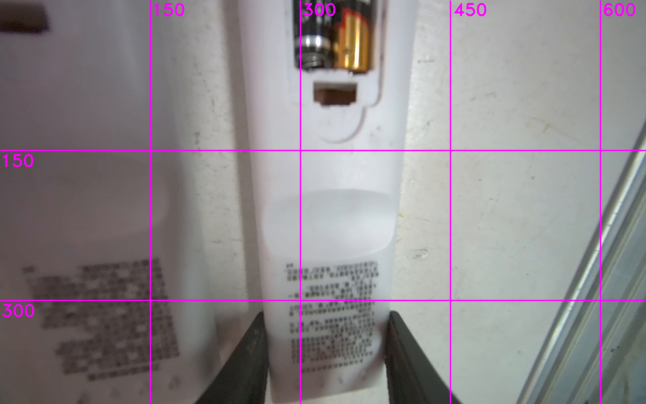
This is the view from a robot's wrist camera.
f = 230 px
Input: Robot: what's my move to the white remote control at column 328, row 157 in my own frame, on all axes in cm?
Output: right 0.2 cm / up 6.8 cm / forward 0.3 cm
